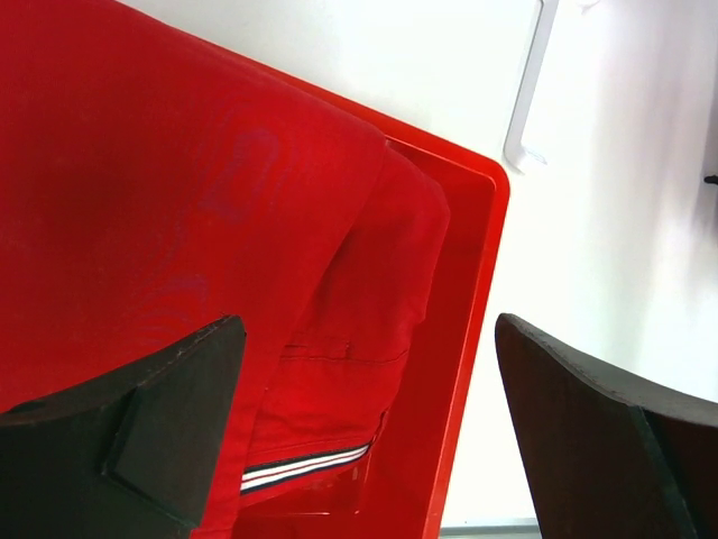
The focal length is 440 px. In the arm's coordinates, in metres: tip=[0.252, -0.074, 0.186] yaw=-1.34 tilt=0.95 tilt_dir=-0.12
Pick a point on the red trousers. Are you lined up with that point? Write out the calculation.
Red trousers: pixel (183, 191)
Where the gripper would land if lowered straight down: (298, 306)
Error right in the image ≈ -0.056 m
Error up in the image ≈ 0.052 m
Image right, in the arm's axes = (cos(yaw), sin(yaw)) = (cos(-1.34), sin(-1.34)) = (0.229, -0.973)
Image up, in the arm's axes = (-sin(yaw), cos(yaw)) = (0.973, 0.229)
Move = error right × image right + error up × image up = -0.056 × (0.229, -0.973) + 0.052 × (0.973, 0.229) = (0.038, 0.066) m
New position = tip + move = (0.252, -0.074) + (0.038, 0.066) = (0.290, -0.008) m
Distance to move = √(0.038² + 0.066²) = 0.076 m
Lined up (within 0.02 m)? 0.076 ≥ 0.02, so no
